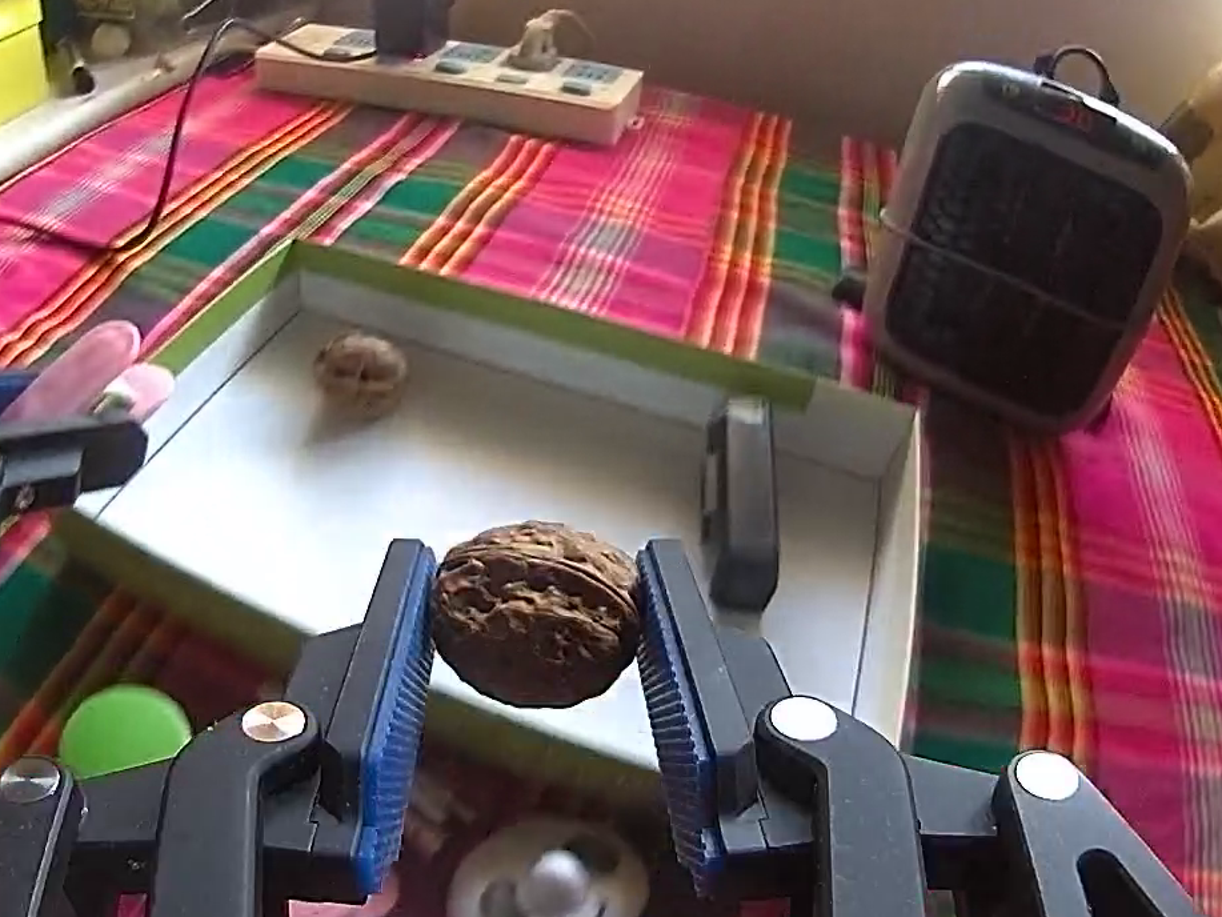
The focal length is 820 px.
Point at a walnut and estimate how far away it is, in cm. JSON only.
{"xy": [535, 621], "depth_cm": 10.2}
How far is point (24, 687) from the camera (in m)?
0.190
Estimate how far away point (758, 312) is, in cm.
34.8
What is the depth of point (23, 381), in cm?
16.5
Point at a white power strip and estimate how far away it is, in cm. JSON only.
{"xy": [468, 80], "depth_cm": 47.8}
